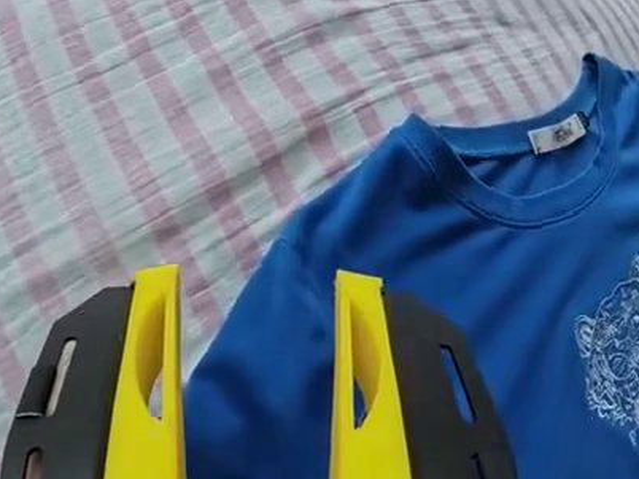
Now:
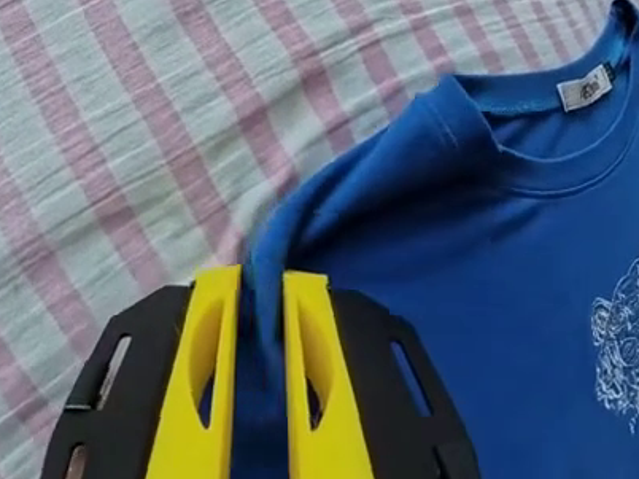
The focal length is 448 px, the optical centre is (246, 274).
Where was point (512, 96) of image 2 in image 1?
[485, 141]
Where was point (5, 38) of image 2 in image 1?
[89, 101]
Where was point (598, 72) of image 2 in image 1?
[572, 120]
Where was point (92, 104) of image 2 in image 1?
[152, 149]
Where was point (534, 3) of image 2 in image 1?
[508, 65]
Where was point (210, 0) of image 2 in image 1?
[240, 78]
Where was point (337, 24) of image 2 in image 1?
[337, 92]
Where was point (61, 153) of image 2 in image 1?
[127, 184]
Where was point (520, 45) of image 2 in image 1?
[494, 100]
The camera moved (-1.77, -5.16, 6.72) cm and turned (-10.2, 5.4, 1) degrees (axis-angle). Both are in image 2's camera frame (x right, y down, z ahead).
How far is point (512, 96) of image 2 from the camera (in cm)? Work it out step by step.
In image 1: (485, 141)
Lens distortion: too large to triangulate
Depth by eye ~ 27.6 cm
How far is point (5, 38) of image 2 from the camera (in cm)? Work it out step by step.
In image 1: (89, 101)
Lens distortion: too large to triangulate
Depth by eye ~ 20.4 cm
